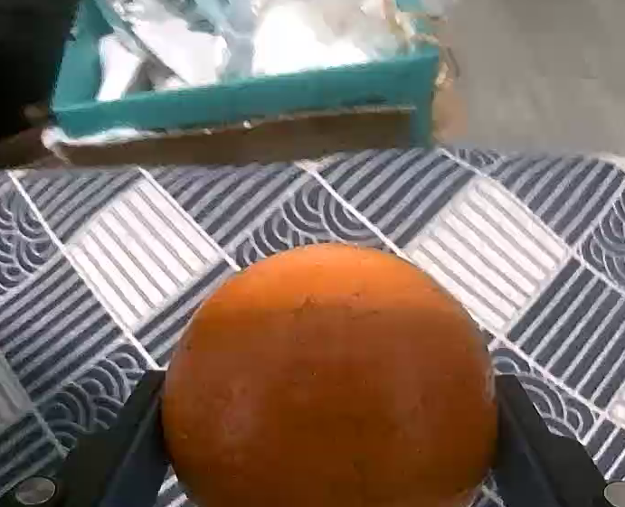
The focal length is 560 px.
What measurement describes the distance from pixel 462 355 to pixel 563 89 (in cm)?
105.4

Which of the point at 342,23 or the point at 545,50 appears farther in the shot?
the point at 545,50

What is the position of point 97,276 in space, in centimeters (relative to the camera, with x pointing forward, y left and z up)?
(32.4, 13.2, -1.4)

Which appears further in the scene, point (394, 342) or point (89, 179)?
point (89, 179)

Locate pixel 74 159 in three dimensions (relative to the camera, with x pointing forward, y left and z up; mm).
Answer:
(493, 227, 88)

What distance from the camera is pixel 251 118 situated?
477mm

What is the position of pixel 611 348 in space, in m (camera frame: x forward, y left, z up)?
(0.279, -0.168, -0.054)

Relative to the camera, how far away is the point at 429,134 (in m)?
0.529

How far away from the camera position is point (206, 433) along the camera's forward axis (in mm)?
92

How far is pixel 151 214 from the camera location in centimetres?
33.3

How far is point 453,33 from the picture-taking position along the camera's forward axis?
1094 millimetres

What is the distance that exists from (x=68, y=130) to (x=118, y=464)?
1.468 feet

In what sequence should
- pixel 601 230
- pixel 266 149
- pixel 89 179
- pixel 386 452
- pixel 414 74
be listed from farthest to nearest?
pixel 266 149, pixel 414 74, pixel 89 179, pixel 601 230, pixel 386 452

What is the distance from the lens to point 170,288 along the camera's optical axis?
0.321 m

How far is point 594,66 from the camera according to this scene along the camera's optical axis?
1019 mm

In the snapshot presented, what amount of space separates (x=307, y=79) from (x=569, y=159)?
8.85 inches

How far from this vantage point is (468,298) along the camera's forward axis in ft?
1.008

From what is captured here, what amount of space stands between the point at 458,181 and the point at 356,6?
23.0cm

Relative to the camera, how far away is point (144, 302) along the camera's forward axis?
318 mm

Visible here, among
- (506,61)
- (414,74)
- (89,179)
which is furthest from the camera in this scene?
(506,61)

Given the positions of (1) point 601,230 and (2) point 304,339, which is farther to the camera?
(1) point 601,230

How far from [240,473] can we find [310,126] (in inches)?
16.97

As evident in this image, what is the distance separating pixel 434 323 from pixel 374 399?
0.018 meters
